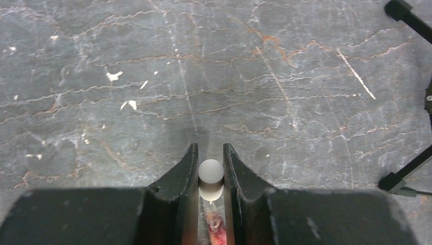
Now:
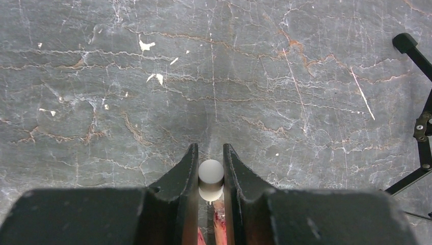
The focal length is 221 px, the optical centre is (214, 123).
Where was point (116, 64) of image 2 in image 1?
[89, 100]
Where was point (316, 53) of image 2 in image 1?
[295, 43]
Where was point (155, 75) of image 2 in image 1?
[128, 102]
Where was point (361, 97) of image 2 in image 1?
[355, 78]
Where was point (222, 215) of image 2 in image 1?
[215, 226]
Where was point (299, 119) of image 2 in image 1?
[287, 115]
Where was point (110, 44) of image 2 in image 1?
[79, 82]
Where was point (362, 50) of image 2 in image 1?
[349, 27]
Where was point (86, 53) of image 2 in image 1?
[59, 95]
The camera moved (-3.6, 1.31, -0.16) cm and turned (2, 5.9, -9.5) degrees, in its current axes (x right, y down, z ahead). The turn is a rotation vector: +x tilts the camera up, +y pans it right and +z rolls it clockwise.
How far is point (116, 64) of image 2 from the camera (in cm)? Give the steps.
Match in image 1: (89, 100)
Lens distortion: small
With the camera's turn undone = (89, 100) rotated by (-2, -5.9, 9.5) degrees = (63, 83)
Disparity in x = 63 − 116 = -53 px
Pixels from centre = 63 − 214 = -151 px
Depth = (focal length × move right − pixels from centre × move ahead) ÷ disparity = (221 × (-3.6) − (-151) × (-0.16)) ÷ (-53) = (-795.6 − 24.16) ÷ (-53) = -819.76 ÷ (-53) = 15.5 cm
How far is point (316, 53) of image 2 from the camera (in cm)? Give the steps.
Match in image 1: (295, 43)
Lens distortion: small
With the camera's turn undone = (295, 43) rotated by (-2, -5.9, 9.5) degrees = (280, 66)
Disparity in x = 280 − 316 = -36 px
Pixels from centre = 280 − 214 = 66 px
Depth = (focal length × move right − pixels from centre × move ahead) ÷ disparity = (221 × (-3.6) − 66 × (-0.16)) ÷ (-36) = (-795.6 − (-10.56)) ÷ (-36) = -785.04 ÷ (-36) = 21.8 cm
